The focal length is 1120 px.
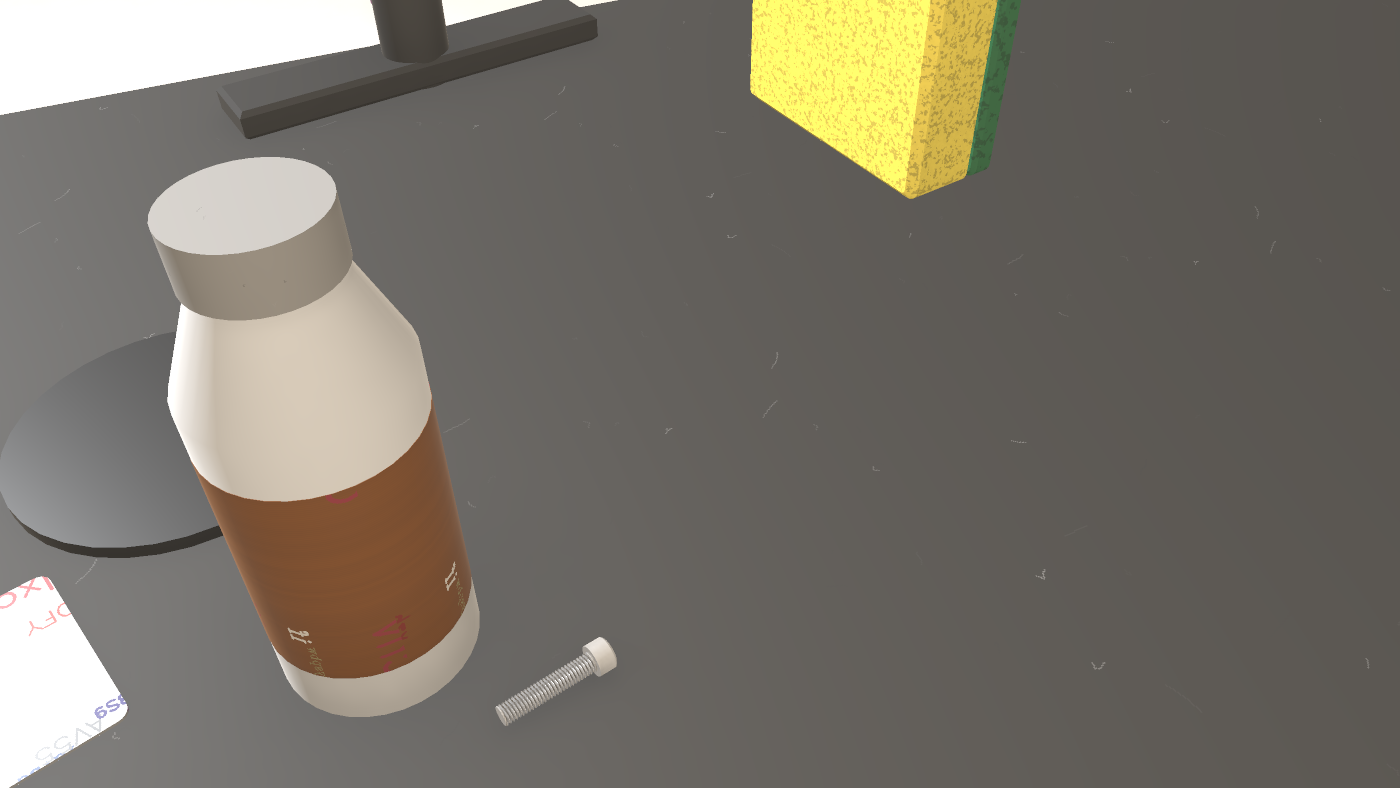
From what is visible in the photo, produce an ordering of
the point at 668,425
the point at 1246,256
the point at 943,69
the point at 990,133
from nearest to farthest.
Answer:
the point at 943,69 → the point at 990,133 → the point at 668,425 → the point at 1246,256

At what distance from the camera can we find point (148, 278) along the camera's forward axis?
1.215 ft

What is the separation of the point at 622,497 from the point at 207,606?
0.344 ft

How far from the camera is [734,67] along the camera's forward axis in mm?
484

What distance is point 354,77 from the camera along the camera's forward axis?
452 mm

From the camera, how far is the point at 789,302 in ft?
1.18

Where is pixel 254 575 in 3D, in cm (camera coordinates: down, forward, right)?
(3.6, 22.0, -8.8)

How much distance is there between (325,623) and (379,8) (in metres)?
0.31

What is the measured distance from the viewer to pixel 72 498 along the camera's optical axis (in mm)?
291

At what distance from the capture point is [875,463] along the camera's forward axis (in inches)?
12.02

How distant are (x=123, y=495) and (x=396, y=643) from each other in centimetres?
10.8

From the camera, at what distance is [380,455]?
0.669ft

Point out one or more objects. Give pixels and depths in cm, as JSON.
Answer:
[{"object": "bolt", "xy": [563, 678], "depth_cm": 24.8}]

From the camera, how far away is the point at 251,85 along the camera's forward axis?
0.45 metres

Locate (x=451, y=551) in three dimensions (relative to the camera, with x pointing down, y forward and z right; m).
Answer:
(0.034, 0.238, -0.053)

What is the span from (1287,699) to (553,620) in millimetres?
168

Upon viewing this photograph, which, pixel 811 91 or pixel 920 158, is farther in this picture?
pixel 811 91

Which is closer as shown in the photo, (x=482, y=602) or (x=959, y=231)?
(x=482, y=602)
